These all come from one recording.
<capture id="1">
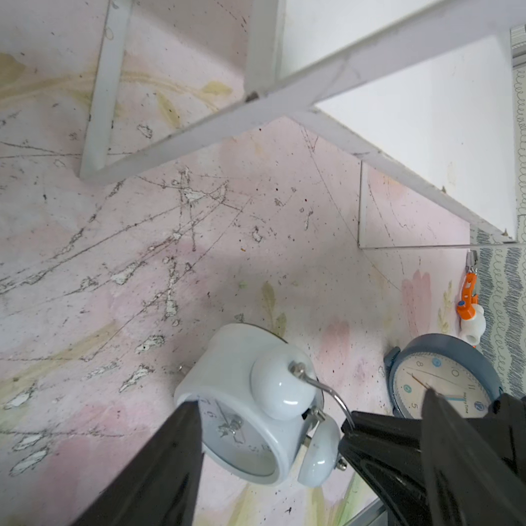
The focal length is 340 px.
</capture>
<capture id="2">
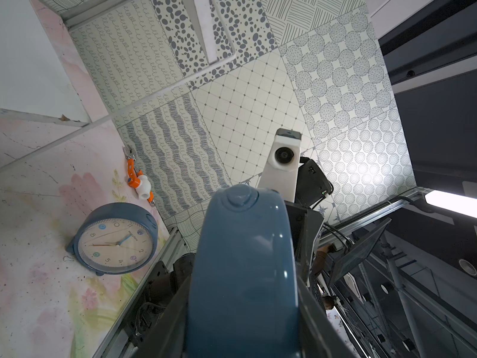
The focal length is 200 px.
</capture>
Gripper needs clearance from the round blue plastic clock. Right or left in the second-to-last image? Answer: left
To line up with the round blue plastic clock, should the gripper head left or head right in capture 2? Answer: left
